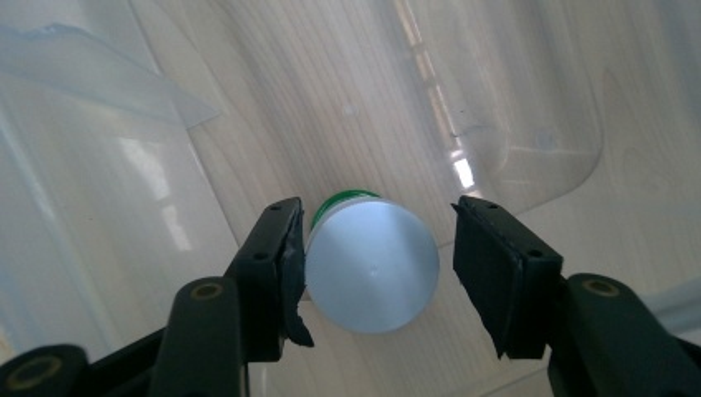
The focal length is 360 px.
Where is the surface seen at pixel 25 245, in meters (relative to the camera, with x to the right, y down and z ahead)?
(-0.139, 0.020, 0.153)

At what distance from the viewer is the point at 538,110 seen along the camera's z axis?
164mm

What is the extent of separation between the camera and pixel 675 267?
0.176 metres

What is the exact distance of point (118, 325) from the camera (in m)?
0.159

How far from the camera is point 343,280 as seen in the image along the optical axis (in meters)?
0.106

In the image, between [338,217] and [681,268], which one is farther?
[681,268]

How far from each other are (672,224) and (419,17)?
0.158 meters

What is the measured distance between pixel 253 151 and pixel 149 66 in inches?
2.19

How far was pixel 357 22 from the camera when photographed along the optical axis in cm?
15.5

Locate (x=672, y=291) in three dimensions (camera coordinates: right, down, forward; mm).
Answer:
(160, 46, 177)

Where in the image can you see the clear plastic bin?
(529, 124)

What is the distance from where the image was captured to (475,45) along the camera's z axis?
15.9 centimetres

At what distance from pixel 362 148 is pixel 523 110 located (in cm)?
7.6

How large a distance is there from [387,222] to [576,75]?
0.416ft

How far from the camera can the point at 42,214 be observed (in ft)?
0.501

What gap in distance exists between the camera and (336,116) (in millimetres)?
158

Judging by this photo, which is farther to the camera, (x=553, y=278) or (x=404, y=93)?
(x=404, y=93)
